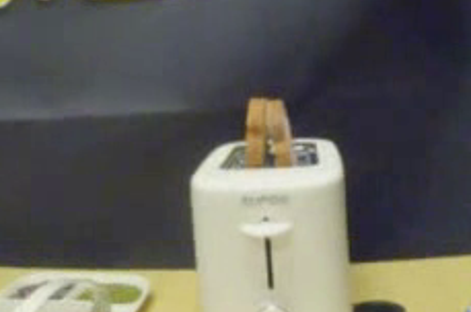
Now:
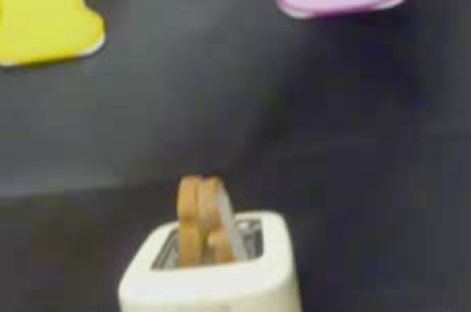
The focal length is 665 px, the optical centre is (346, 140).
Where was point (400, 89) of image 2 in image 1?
[449, 46]
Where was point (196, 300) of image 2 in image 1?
[259, 189]
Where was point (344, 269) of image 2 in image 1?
[383, 207]
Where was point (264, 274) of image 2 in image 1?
[320, 174]
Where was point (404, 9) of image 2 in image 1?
out of view
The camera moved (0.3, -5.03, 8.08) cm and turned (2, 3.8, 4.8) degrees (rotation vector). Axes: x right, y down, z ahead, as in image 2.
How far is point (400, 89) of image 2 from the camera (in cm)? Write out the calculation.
Same point in image 1: (449, 46)
Lens distortion: too large to triangulate
Estimated depth ≈ 79.1 cm
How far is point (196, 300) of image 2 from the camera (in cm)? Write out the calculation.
Same point in image 1: (259, 189)
Lens distortion: too large to triangulate
Estimated depth ≈ 40.2 cm
